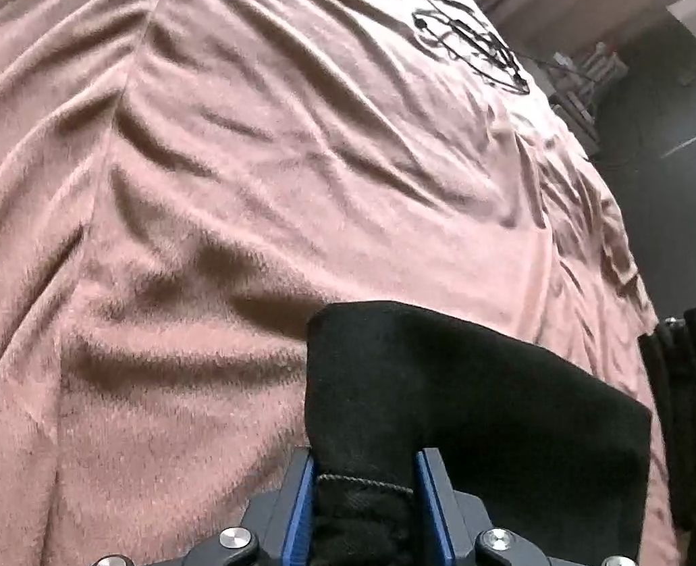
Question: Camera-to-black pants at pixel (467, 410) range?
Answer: 5.3in

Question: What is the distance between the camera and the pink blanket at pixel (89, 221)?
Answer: 5.2in

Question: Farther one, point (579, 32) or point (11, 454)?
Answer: Point (579, 32)

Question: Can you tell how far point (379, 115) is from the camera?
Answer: 10.6in

